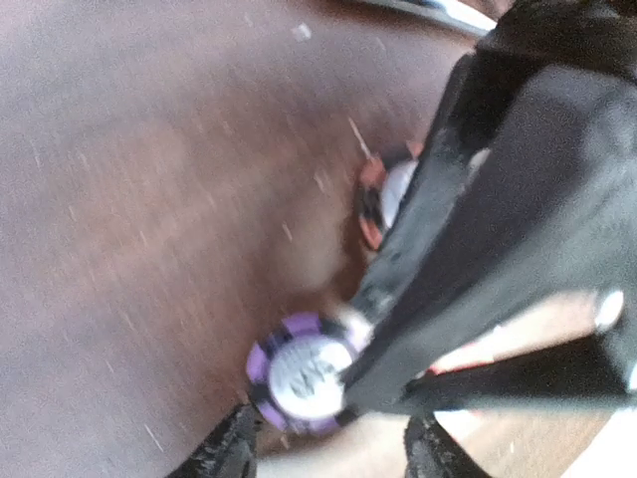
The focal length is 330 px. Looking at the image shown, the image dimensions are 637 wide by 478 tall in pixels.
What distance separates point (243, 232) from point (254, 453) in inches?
2.76

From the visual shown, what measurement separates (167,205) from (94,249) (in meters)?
0.03

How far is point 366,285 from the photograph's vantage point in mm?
96

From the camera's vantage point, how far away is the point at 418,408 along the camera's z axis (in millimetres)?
71

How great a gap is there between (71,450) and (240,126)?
124mm

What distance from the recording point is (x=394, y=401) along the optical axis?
0.232 ft

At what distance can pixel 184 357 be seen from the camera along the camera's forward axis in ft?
0.29

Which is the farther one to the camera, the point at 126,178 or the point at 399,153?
the point at 399,153

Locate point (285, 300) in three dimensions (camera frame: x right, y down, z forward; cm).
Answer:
(-1.2, 1.5, 9.7)

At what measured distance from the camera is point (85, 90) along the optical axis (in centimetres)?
7.6

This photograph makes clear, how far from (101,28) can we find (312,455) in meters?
0.16

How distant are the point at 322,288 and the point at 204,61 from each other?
78 millimetres

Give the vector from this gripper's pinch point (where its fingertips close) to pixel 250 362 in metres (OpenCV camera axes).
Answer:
(-0.024, -0.019, 0.002)

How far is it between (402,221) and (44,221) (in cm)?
10.4

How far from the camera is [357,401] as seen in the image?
0.07 meters

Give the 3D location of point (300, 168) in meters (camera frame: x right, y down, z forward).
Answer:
(-0.008, -0.023, 0.096)

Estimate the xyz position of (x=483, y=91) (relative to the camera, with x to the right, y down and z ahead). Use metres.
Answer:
(0.034, -0.035, 0.063)

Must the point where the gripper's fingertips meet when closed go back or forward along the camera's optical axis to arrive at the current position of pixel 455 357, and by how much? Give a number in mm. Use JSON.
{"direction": "forward", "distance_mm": 21}

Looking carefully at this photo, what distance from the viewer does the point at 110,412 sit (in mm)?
83

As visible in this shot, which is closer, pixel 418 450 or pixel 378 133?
pixel 418 450

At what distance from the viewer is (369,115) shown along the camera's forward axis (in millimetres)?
101

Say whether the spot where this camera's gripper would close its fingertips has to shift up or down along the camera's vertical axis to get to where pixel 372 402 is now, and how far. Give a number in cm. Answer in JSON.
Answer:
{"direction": "up", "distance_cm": 1.7}

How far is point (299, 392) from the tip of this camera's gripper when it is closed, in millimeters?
14

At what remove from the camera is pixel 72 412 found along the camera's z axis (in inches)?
3.10
